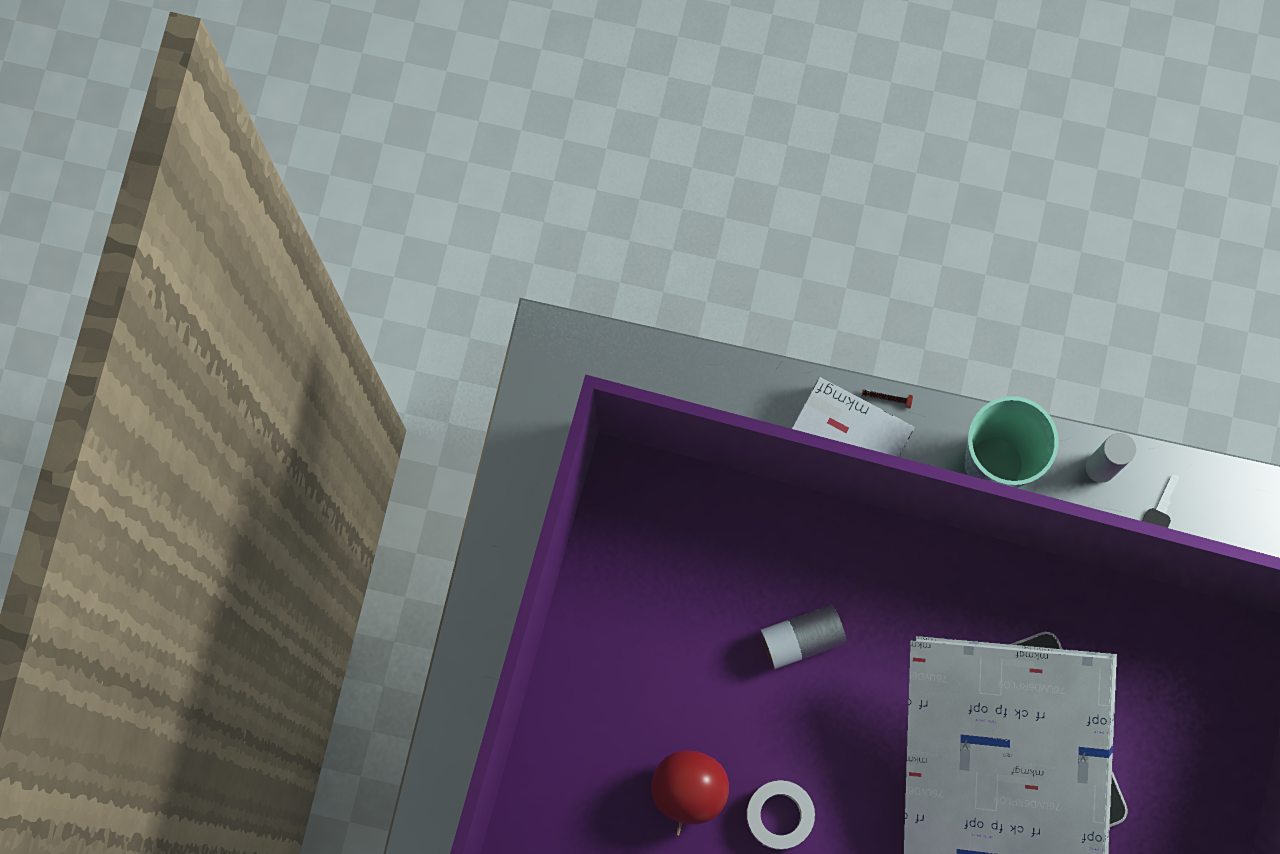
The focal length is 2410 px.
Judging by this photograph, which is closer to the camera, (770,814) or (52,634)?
(52,634)

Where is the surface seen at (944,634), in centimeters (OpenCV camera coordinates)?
(24.2, 16.5, 192.0)

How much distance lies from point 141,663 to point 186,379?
0.700 feet

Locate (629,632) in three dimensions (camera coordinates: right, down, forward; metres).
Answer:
(-0.008, 0.164, 1.921)

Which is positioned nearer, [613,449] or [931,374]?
[613,449]

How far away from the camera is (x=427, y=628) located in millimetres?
2731

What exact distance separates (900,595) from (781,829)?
20.8cm

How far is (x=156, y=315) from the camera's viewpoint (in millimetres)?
1553

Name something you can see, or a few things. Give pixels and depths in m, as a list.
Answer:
- key (1162, 506): 1.940 m
- cylinder (1111, 457): 1.869 m

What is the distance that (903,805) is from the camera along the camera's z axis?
6.212 feet

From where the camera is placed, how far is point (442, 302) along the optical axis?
280.6cm

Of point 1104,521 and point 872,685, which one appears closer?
point 1104,521

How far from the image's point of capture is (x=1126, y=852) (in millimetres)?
1885

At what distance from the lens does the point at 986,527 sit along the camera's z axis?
1903 mm

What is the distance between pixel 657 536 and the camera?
1936 millimetres

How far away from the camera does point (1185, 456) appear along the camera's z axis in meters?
1.951

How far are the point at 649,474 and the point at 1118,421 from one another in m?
0.992

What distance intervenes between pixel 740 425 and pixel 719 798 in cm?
29.3
